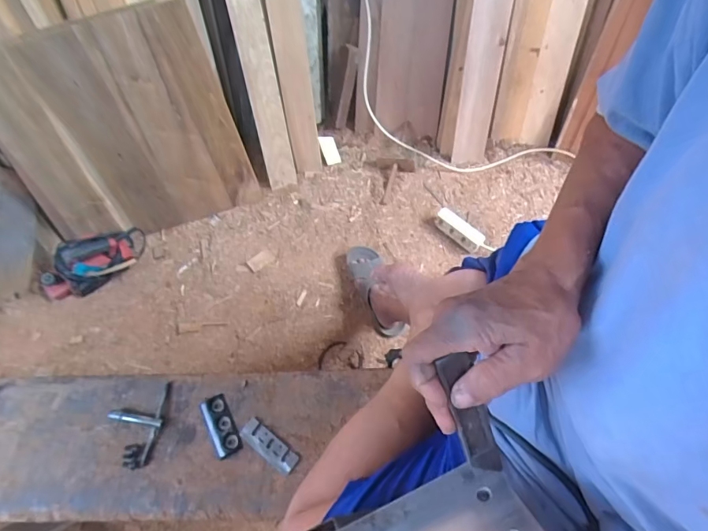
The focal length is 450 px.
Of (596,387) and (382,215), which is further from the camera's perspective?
(382,215)

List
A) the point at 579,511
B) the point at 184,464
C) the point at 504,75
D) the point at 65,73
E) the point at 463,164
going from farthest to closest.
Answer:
the point at 463,164, the point at 504,75, the point at 65,73, the point at 184,464, the point at 579,511

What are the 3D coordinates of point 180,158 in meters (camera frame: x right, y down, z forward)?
(-0.512, -0.314, 1.329)

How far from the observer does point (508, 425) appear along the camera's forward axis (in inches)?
16.69

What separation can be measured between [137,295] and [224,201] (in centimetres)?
39.3

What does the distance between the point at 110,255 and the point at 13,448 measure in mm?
866

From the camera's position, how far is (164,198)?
55.35 inches

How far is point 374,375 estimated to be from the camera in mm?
607

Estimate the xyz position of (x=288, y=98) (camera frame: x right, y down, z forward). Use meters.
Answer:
(-0.202, -0.513, 1.382)

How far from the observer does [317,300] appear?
132.6cm

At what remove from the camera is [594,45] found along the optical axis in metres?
1.275

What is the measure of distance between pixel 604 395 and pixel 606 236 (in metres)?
0.113

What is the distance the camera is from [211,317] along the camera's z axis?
1.335 metres

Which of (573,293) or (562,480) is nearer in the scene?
(573,293)

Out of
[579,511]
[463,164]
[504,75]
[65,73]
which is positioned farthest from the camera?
[463,164]

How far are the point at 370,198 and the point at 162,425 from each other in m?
1.009

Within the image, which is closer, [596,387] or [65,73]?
[596,387]

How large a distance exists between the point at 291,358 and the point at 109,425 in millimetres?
670

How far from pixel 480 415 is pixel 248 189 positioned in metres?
1.251

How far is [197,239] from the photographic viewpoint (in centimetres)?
145.1

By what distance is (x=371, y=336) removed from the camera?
1.267m

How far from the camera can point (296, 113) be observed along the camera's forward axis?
4.698ft

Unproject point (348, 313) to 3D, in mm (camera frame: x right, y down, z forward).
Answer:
(-15, 140, 1299)
